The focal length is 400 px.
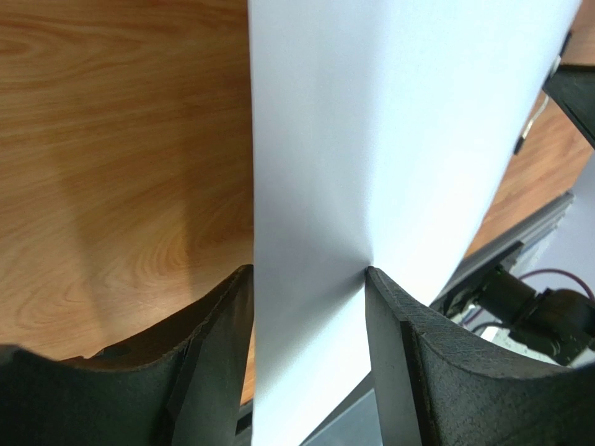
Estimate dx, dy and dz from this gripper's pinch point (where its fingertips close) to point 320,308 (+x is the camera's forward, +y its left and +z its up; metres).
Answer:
(0.029, -0.006, -0.018)

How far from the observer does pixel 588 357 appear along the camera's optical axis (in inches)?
17.65

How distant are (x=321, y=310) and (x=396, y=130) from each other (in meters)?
0.09

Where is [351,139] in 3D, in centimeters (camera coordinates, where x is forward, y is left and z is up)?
(15.7, -2.1, 3.3)

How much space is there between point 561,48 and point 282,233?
0.975 ft

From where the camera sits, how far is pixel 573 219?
0.74 m

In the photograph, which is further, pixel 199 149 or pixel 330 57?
pixel 199 149

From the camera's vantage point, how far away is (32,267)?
0.14 m

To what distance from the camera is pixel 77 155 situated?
0.13m

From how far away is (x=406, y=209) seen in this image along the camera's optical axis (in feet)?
0.69

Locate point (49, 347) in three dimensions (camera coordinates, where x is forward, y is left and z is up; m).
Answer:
(0.160, 0.098, -0.049)

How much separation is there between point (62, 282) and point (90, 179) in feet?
0.14

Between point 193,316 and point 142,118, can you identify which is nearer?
point 193,316

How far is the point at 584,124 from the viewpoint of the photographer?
28.9cm

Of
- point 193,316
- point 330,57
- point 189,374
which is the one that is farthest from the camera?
point 330,57

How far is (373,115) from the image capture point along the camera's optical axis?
16.1 centimetres

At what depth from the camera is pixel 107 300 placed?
16.6cm

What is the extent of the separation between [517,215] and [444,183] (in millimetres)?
348

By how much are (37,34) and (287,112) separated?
0.07 meters

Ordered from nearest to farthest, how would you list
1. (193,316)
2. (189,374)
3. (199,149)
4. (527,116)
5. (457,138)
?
(189,374) → (193,316) → (199,149) → (457,138) → (527,116)

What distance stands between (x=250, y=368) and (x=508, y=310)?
400mm

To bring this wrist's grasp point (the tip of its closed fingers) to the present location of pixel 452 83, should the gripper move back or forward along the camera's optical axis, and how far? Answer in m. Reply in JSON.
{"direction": "forward", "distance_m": 0.050}

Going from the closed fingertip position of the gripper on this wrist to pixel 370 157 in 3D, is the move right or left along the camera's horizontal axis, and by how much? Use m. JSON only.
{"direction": "right", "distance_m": 0.026}

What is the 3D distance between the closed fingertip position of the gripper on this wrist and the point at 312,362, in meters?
0.06

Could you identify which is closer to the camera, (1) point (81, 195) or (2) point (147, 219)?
(1) point (81, 195)

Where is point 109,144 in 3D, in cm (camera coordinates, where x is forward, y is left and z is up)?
(13.2, 6.1, 2.6)

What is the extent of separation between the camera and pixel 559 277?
785 millimetres
